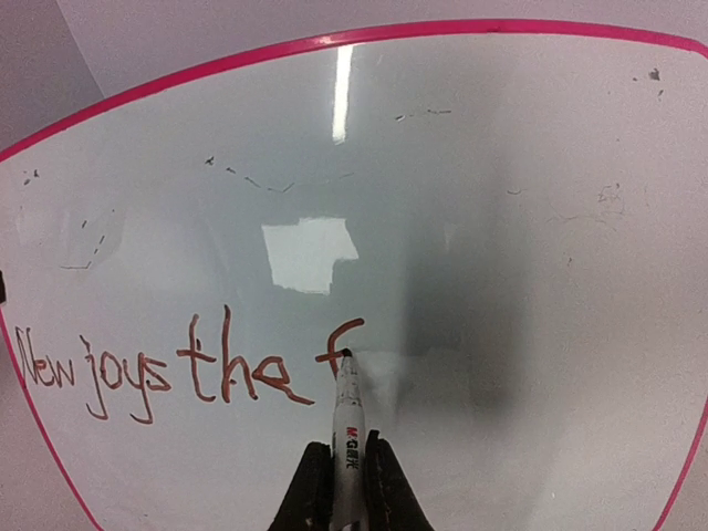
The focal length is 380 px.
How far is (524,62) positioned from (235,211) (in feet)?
0.385

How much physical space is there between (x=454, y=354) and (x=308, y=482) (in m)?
0.084

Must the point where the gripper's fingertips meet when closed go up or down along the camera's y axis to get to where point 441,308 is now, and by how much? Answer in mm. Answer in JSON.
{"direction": "up", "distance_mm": 37}

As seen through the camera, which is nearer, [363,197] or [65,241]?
[363,197]

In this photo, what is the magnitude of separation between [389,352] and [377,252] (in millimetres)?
38

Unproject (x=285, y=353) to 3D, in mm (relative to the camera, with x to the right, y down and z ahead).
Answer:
(-24, 33, 145)

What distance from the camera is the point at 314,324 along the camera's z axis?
141mm

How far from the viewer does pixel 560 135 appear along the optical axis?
116 mm

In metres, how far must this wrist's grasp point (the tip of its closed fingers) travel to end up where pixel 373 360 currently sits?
0.052

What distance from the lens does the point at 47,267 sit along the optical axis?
0.159 metres

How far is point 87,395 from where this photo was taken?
168 millimetres

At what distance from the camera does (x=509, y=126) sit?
117 millimetres

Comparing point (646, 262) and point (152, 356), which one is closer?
point (646, 262)

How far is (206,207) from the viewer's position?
0.441 feet

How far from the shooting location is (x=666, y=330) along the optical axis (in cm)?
12.7

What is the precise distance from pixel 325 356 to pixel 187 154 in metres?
0.094

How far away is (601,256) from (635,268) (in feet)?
0.063

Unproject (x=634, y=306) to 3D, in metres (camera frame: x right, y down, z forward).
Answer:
(0.120, 0.016, 0.127)

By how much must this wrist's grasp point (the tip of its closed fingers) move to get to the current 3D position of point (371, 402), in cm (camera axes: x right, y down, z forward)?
(0.8, 0.2, 5.3)

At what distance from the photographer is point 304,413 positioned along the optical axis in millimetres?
151

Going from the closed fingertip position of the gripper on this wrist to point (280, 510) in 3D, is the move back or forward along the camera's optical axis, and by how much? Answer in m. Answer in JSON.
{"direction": "back", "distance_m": 0.031}

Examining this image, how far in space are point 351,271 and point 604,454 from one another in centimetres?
15.7

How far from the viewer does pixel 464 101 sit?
0.117m

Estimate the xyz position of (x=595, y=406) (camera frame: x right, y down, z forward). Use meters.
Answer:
(0.112, 0.062, 0.139)

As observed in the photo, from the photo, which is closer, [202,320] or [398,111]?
[398,111]
